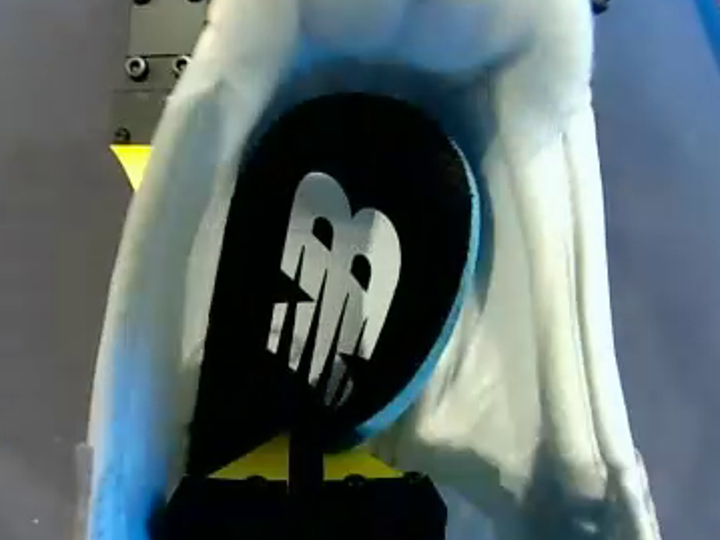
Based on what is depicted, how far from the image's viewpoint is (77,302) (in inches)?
5.00

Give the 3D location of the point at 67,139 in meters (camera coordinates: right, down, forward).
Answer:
(-0.113, -0.052, 0.132)

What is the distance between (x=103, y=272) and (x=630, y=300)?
0.218 metres

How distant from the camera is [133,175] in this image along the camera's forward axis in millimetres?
88

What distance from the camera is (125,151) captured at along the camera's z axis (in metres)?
0.084

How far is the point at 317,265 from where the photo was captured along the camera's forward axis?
0.100 meters

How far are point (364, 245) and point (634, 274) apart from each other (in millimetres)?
143

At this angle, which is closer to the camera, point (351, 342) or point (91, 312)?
point (351, 342)

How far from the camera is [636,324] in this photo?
0.539ft

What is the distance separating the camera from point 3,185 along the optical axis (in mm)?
125

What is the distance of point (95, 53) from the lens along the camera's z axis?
13.7 cm

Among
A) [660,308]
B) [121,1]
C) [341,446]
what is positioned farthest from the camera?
[660,308]

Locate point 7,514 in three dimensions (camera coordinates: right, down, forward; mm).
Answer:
(-144, 105, 108)

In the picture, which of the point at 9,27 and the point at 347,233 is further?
the point at 9,27

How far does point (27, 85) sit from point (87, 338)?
0.118 m

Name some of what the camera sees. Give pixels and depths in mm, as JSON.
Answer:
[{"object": "black insole", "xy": [341, 272], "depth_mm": 101}]

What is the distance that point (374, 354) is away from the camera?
102mm

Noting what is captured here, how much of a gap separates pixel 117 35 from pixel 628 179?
0.242m
